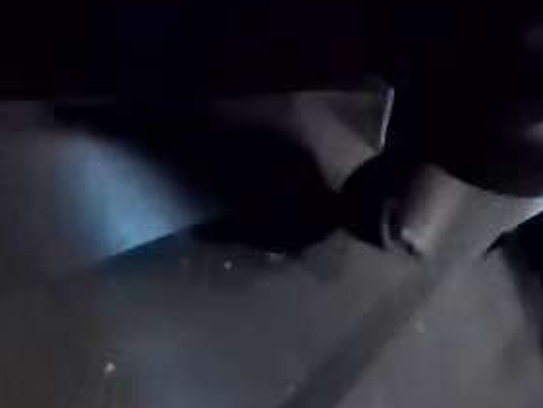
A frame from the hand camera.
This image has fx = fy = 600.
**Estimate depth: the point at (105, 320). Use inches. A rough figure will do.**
~3 inches

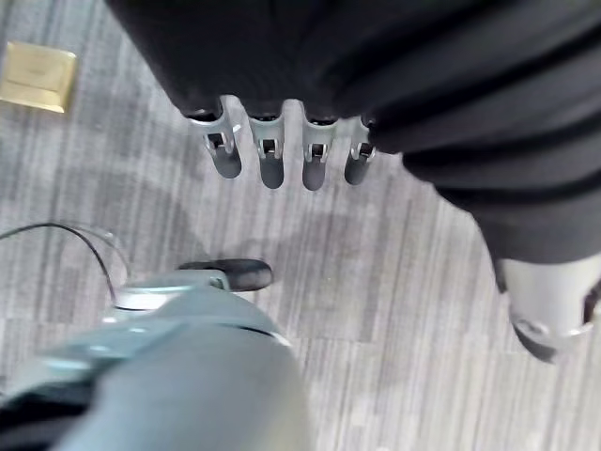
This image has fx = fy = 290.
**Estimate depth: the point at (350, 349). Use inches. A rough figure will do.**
~26 inches

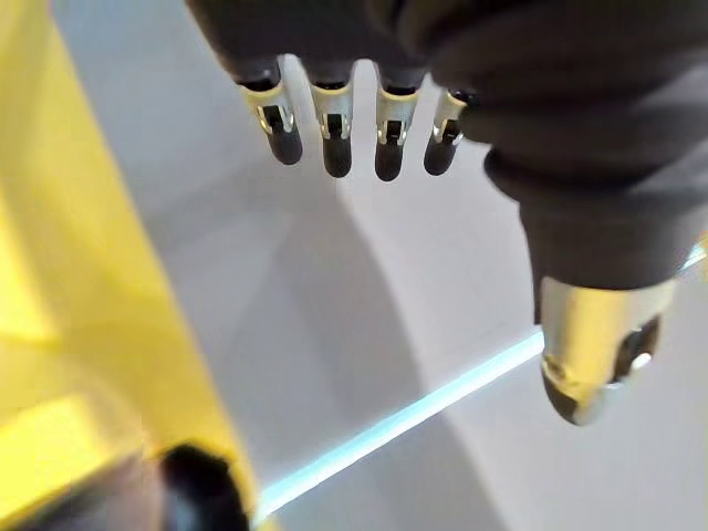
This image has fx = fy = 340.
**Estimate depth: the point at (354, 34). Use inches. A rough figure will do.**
~3 inches

